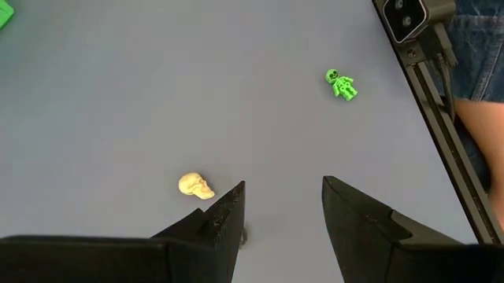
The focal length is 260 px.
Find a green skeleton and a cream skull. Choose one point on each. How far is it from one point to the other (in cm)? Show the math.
Green skeleton: pixel (343, 89), depth: about 24.0 cm
Cream skull: pixel (193, 185), depth: about 23.0 cm
Gap across the image: about 16.6 cm
Depth gap = 24.0 - 23.0 = 1.0 cm
Straight-line distance = sqrt(gap across the image^2 + depth gap^2) = sqrt(16.6^2 + 1.0^2) = 16.6 cm
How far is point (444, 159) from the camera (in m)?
0.24
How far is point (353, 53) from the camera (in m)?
0.26
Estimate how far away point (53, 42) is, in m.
0.28
